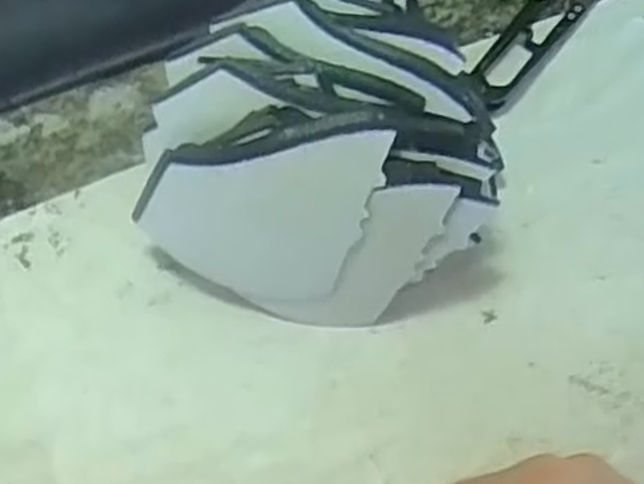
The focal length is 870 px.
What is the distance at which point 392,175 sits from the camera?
0.29m

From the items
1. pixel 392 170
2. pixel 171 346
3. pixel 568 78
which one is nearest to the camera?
pixel 392 170

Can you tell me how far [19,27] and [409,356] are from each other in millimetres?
229

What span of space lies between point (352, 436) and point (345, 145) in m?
0.10

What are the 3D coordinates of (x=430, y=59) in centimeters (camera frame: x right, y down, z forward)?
(3.9, -6.5, 31.1)

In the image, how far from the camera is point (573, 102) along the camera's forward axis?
1.162ft

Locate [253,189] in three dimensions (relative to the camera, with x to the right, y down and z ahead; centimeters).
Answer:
(-2.3, -1.8, 29.3)

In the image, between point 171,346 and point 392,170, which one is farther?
point 171,346

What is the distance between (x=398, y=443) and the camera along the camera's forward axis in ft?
1.00

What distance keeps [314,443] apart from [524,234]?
0.11 meters

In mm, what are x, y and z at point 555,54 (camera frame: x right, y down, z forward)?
(97, -78, 362)

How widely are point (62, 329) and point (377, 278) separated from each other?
0.12m

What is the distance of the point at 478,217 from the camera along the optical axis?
29.1 centimetres

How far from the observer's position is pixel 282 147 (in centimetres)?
28.7

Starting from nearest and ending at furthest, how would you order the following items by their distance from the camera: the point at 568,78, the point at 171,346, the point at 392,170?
the point at 392,170, the point at 171,346, the point at 568,78

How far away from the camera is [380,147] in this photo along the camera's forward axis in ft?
0.93

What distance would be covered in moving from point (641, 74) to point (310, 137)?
158 mm

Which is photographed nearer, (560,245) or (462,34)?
(560,245)

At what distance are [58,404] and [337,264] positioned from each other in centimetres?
11.2

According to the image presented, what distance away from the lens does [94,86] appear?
1.174ft

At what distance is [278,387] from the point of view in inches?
12.22

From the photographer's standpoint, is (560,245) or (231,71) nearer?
(231,71)

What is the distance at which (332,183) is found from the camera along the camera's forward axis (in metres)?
0.29
